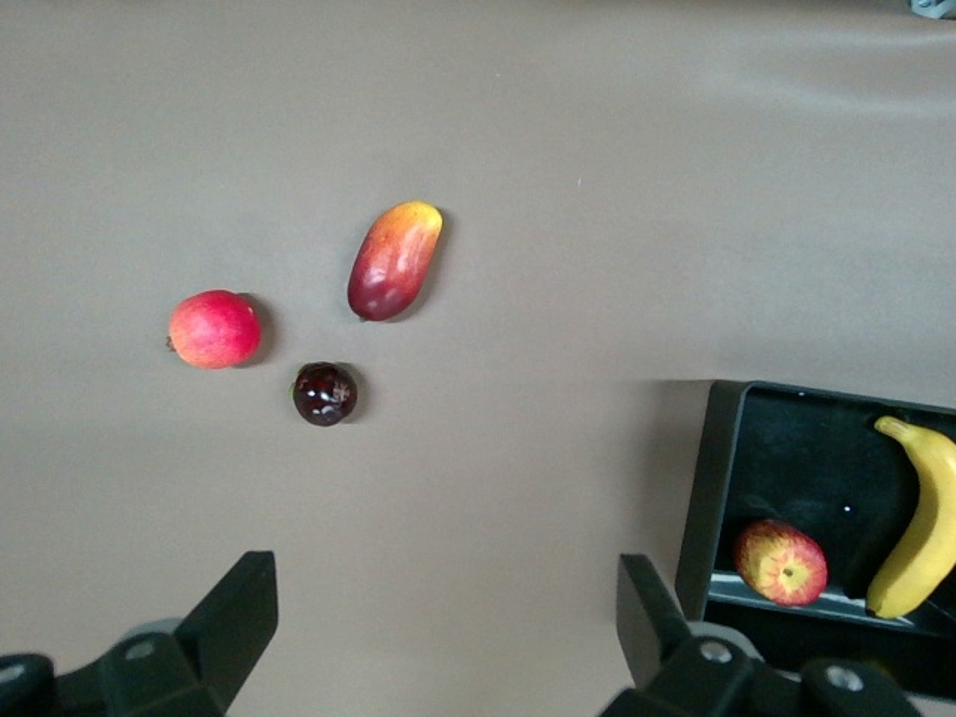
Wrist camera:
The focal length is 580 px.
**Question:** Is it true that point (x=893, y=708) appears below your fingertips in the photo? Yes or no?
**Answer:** yes

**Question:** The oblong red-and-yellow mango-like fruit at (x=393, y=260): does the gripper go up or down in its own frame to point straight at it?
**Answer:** up

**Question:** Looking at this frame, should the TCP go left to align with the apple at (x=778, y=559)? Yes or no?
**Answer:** no

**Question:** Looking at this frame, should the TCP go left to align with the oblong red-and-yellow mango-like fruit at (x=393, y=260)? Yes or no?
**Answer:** yes

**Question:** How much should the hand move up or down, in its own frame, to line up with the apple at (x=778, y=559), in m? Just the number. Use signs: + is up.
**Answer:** -0.138

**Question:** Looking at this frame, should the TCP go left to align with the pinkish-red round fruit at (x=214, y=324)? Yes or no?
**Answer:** yes

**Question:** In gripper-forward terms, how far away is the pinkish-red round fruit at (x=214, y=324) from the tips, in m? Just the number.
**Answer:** 0.368

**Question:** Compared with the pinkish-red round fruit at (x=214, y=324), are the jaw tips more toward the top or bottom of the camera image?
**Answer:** bottom

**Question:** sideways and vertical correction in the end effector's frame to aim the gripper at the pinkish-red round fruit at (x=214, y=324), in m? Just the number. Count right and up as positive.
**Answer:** -0.235, 0.067

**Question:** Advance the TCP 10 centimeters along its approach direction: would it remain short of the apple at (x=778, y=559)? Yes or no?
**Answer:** yes

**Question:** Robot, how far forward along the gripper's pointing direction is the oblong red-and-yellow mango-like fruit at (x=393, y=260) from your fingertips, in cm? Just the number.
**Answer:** 36.6

